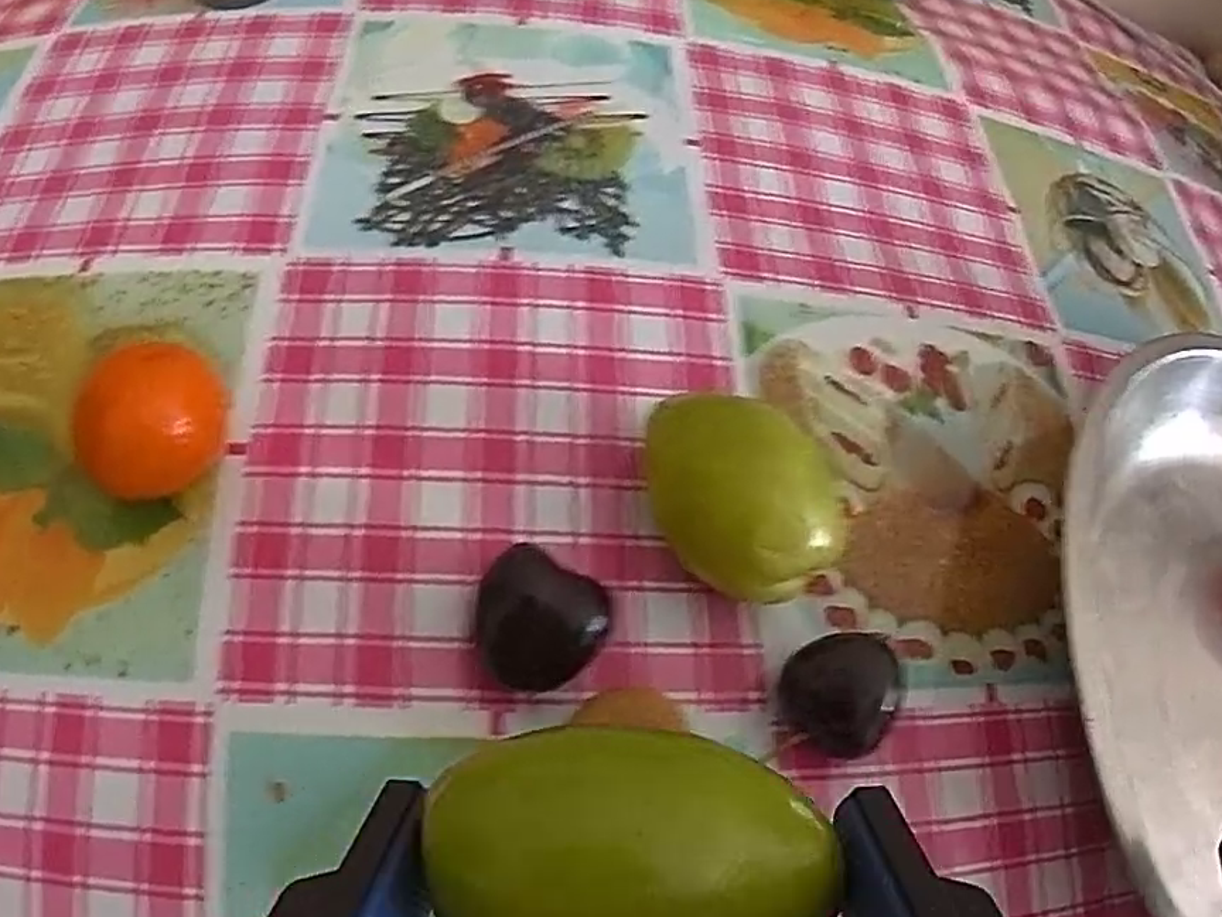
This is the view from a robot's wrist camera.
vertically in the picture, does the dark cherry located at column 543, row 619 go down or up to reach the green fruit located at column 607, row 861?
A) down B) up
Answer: A) down
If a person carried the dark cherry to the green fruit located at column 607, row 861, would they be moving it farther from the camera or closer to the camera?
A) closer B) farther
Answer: A) closer
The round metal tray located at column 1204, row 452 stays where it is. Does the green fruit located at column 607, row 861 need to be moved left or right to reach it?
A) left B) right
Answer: B) right
